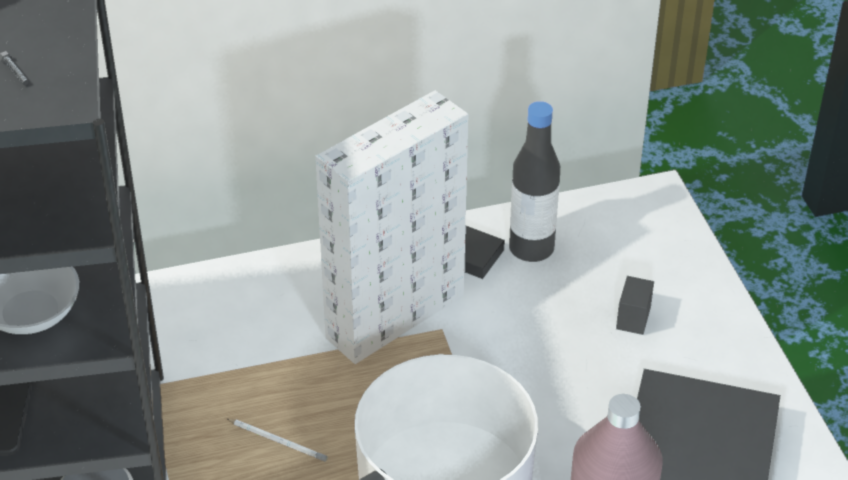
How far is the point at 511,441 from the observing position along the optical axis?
6.422 feet

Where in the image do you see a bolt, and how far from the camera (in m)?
(13, 67), 1.487 m

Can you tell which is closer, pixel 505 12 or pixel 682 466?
pixel 682 466

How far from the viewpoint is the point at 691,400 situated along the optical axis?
197.1cm

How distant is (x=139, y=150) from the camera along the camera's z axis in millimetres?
2219

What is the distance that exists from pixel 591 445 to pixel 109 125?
0.567 m

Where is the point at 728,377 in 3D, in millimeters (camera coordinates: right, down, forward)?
(369, 167, 2052)

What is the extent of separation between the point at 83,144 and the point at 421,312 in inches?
23.16

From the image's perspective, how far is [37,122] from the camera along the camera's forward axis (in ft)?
4.736

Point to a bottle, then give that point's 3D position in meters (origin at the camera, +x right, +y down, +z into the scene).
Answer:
[535, 189], at (0.139, -0.063, 2.108)

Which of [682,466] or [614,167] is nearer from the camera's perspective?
[682,466]

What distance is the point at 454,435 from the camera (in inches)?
77.94

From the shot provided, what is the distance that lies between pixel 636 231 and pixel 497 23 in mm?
331

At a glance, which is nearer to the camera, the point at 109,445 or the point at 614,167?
the point at 109,445

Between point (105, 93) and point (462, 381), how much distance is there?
534 mm

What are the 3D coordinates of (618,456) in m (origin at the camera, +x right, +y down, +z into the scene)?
(0.186, 0.208, 1.624)

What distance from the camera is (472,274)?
2174 millimetres

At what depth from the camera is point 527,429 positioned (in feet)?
6.232

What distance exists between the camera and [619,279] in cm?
217.2
